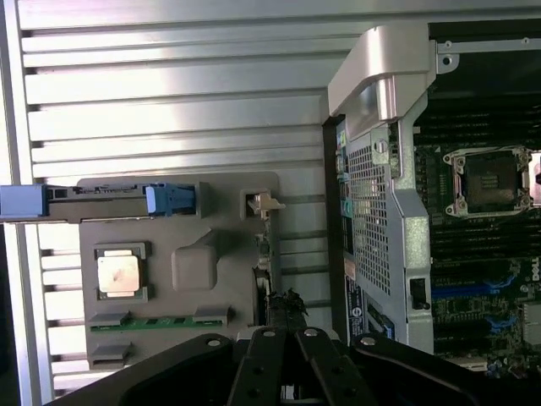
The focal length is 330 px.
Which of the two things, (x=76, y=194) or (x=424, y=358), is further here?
(x=76, y=194)

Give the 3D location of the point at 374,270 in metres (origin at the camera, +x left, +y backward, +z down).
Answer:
(-0.083, -0.262, 0.050)

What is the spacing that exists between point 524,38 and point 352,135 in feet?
0.431

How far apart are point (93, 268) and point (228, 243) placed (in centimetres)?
14.8

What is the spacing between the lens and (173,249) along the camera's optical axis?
1.185 ft

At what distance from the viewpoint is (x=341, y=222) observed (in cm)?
35.3

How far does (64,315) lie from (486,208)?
0.480 meters

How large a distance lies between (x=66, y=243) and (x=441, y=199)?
1.357 ft

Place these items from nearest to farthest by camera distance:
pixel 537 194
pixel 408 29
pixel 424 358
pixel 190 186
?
1. pixel 424 358
2. pixel 408 29
3. pixel 190 186
4. pixel 537 194

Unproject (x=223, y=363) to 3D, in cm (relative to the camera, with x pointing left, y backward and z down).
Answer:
(1.4, -9.7, 4.6)

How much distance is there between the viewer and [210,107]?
36.5cm

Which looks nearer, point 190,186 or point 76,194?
point 76,194

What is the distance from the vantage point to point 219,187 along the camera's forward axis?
36.4cm

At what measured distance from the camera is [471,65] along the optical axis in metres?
0.226

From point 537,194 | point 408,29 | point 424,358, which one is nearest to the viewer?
point 424,358

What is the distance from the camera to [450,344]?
1.191 feet

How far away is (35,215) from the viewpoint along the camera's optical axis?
204 millimetres

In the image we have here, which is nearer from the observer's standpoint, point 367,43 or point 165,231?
point 367,43

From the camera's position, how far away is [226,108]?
0.366 metres

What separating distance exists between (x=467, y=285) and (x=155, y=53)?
0.425m

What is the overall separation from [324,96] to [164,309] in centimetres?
28.3

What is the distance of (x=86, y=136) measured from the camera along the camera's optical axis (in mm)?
363

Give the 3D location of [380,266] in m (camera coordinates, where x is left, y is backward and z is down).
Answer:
(-0.083, -0.248, 0.045)
